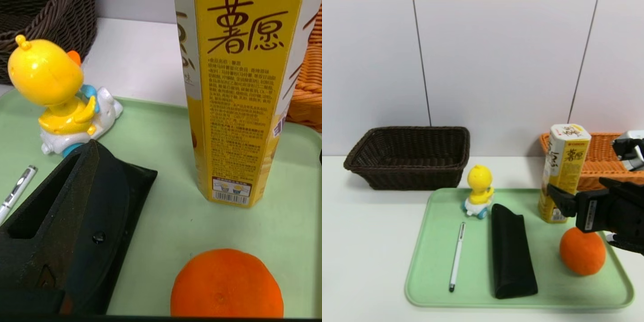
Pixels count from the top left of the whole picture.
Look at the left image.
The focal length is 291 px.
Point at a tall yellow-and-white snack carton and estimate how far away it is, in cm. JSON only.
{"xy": [238, 103], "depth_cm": 15.2}
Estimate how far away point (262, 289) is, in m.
0.170
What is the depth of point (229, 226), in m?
0.261
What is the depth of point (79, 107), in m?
0.280
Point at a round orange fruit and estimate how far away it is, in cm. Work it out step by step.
Location: (226, 287)
Edges: (174, 282), (277, 283)
Size in pixels = √((277 - 174)² + (283 - 282)²) = 103 px
Real size ≈ 6.4 cm
Depth = focal length × real size / size in pixels = 291 × 6.4 / 103 = 18.1 cm
